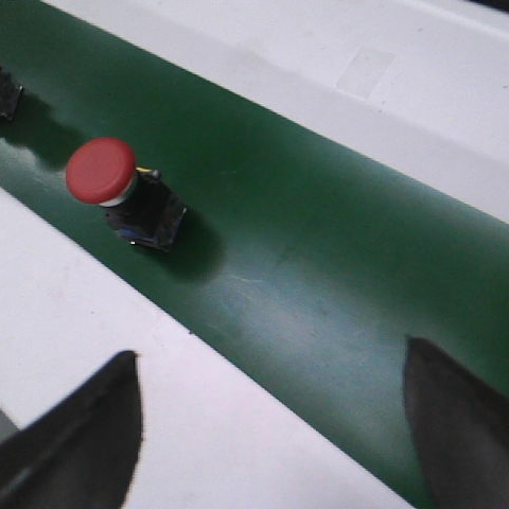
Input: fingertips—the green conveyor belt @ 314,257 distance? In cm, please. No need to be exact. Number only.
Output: 19
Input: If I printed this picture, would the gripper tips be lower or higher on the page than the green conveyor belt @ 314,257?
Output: lower
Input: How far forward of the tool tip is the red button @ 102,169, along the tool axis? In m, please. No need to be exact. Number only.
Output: 0.16
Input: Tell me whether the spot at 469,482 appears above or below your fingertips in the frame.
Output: below
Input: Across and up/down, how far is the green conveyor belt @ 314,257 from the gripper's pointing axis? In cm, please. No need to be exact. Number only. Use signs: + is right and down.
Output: 2, 4
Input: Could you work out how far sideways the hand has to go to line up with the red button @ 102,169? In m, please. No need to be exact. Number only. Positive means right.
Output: -0.09
